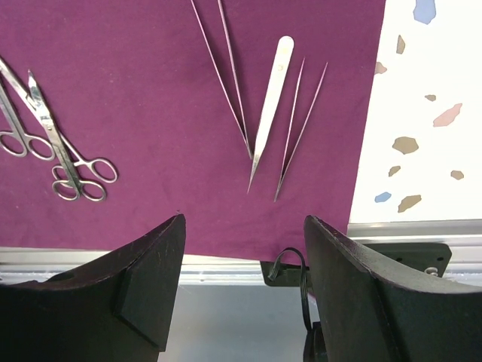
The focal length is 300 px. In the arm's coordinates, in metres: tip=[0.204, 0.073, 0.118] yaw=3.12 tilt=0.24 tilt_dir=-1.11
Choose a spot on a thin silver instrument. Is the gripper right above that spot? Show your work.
Thin silver instrument: at (285, 44)
Going straight down, the gripper lands at: (260, 125)
Gap right in the picture: about 0.015 m
Gap up in the picture: about 0.058 m
Picture right, in the arm's axes = (cos(yaw), sin(yaw)) = (cos(3.12), sin(3.12)) = (-1.000, 0.022)
Picture up, in the arm's axes = (-sin(yaw), cos(yaw)) = (-0.022, -1.000)
Move = gap right * picture right + gap up * picture up = 0.015 * (-1.000, 0.022) + 0.058 * (-0.022, -1.000) = (-0.016, -0.058) m
New position = tip + move = (0.204, 0.073) + (-0.016, -0.058) = (0.188, 0.015) m
Distance to move = sqrt((-0.016)^2 + (-0.058)^2) = 0.060 m
Lined up (within 0.02 m)? 0.060 >= 0.02, so no
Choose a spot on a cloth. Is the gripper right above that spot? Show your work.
Cloth: at (124, 73)
Going straight down, the gripper lands at: (260, 125)
Gap right in the picture: about -0.103 m
Gap up in the picture: about 0.037 m
Picture right, in the arm's axes = (cos(yaw), sin(yaw)) = (cos(3.12), sin(3.12)) = (-1.000, 0.022)
Picture up, in the arm's axes = (-sin(yaw), cos(yaw)) = (-0.022, -1.000)
Move = gap right * picture right + gap up * picture up = -0.103 * (-1.000, 0.022) + 0.037 * (-0.022, -1.000) = (0.102, -0.039) m
New position = tip + move = (0.204, 0.073) + (0.102, -0.039) = (0.306, 0.034) m
Distance to move = sqrt(0.102^2 + (-0.039)^2) = 0.109 m
Lined up (within 0.02 m)? 0.109 >= 0.02, so no
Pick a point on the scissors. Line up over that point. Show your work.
Scissors: at (17, 133)
Going straight down, the gripper lands at: (260, 125)
Gap right in the picture: about -0.221 m
Gap up in the picture: about -0.021 m
Picture right, in the arm's axes = (cos(yaw), sin(yaw)) = (cos(3.12), sin(3.12)) = (-1.000, 0.022)
Picture up, in the arm's axes = (-sin(yaw), cos(yaw)) = (-0.022, -1.000)
Move = gap right * picture right + gap up * picture up = -0.221 * (-1.000, 0.022) + (-0.021) * (-0.022, -1.000) = (0.221, 0.016) m
New position = tip + move = (0.204, 0.073) + (0.221, 0.016) = (0.425, 0.089) m
Distance to move = sqrt(0.221^2 + 0.016^2) = 0.222 m
Lined up to begin with (within 0.02 m)? 0.222 >= 0.02, so no
